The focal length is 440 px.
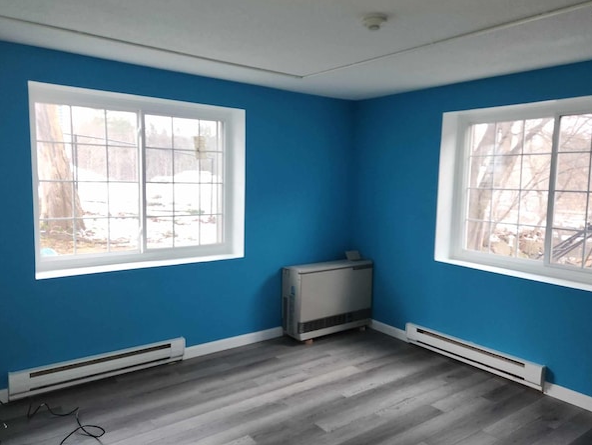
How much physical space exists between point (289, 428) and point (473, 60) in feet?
8.91

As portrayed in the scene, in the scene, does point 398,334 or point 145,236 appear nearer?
point 145,236

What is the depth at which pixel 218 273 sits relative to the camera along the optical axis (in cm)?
394

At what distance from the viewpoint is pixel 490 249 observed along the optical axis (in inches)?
152

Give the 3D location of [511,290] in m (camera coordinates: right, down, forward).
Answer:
(1.70, 0.53, 3.47)

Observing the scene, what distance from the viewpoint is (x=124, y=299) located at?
11.3 feet

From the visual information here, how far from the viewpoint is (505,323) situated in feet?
11.6

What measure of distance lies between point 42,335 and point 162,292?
88 centimetres

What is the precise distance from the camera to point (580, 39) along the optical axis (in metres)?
2.52

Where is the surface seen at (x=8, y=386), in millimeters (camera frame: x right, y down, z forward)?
(-1930, 1099, 3014)

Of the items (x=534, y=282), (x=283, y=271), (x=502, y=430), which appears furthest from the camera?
(x=283, y=271)

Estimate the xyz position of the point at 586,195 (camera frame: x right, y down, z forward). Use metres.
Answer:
(2.13, -0.20, 3.22)

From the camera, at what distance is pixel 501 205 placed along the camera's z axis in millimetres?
3773

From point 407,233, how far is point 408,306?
710mm

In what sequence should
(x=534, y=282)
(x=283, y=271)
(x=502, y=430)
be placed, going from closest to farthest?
1. (x=502, y=430)
2. (x=534, y=282)
3. (x=283, y=271)

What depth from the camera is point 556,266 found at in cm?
338

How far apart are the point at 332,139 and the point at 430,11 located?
98.5 inches

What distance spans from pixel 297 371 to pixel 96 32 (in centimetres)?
279

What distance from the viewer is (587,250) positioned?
3.23 m

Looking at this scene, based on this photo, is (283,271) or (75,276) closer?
(75,276)

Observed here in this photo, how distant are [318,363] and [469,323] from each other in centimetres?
134

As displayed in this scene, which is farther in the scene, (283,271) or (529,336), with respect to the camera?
(283,271)

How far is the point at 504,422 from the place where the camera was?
9.52 feet
